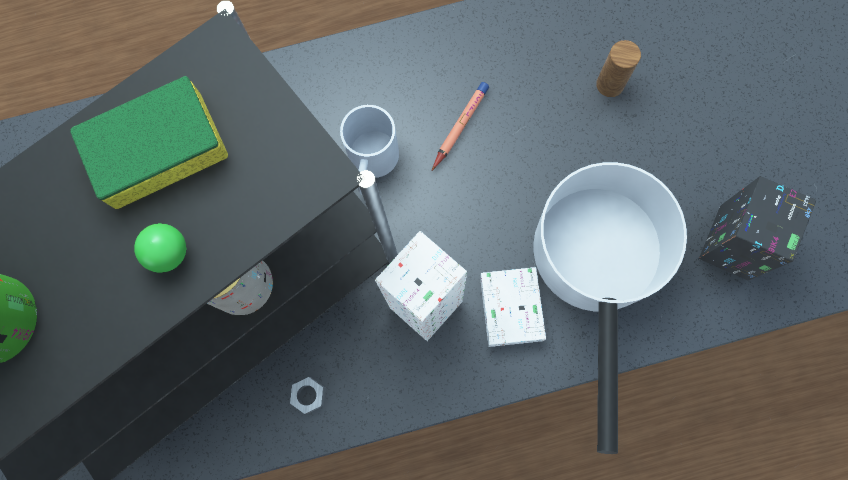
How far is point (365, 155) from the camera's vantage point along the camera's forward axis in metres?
0.901

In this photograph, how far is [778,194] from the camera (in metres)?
0.833

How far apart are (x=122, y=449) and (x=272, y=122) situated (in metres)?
0.508

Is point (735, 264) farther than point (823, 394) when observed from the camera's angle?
No

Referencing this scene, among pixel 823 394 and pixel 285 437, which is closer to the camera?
pixel 285 437

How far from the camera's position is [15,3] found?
2.044 m

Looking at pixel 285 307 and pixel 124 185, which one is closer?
pixel 124 185

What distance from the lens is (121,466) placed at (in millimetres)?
902

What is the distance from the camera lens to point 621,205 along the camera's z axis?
961 millimetres

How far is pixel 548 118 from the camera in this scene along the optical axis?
0.996 m

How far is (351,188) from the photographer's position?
0.626 m

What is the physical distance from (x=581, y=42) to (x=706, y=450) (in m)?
1.134

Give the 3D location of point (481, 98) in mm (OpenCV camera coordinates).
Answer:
(78, -192, 995)

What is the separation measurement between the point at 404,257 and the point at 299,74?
1.324ft

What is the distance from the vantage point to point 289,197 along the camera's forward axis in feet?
2.053

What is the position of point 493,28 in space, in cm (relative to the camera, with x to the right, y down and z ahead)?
(9.7, -29.6, 102.9)

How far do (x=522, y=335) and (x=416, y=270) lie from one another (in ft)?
0.742
